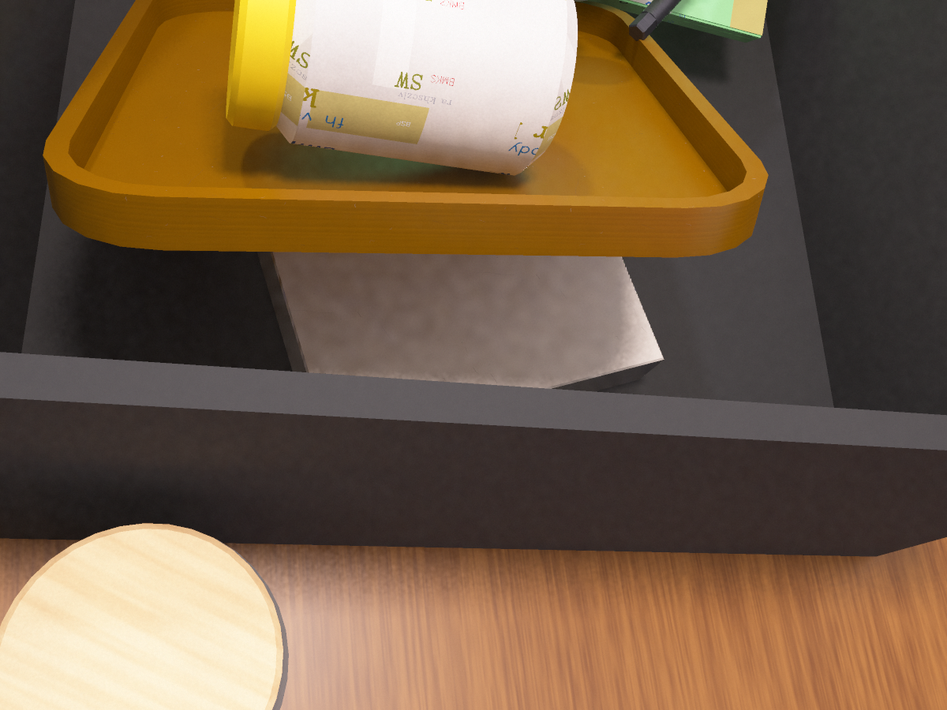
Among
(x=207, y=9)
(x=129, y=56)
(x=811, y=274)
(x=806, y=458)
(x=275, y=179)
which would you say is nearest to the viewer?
(x=806, y=458)

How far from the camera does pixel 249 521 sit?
352 millimetres

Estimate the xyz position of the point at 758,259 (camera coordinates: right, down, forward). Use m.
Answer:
(0.150, -0.050, 0.510)

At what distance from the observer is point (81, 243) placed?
414mm

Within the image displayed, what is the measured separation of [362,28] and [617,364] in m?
0.208

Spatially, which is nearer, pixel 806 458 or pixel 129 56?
pixel 806 458

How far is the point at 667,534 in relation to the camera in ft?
1.307

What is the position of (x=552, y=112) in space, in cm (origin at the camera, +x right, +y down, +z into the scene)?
(2.4, -7.4, 29.4)

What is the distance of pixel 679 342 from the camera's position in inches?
18.80

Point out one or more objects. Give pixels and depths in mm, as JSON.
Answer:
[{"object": "tray", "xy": [594, 151], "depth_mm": 358}]

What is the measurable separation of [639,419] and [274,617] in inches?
4.63

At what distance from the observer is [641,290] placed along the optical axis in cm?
48.3

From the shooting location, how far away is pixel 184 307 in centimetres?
41.6

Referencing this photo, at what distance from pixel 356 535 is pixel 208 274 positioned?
0.134 m

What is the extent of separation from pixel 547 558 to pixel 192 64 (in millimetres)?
258

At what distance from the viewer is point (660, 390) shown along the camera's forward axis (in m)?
0.465

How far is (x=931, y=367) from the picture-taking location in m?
0.424

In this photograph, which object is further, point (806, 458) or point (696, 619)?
point (696, 619)
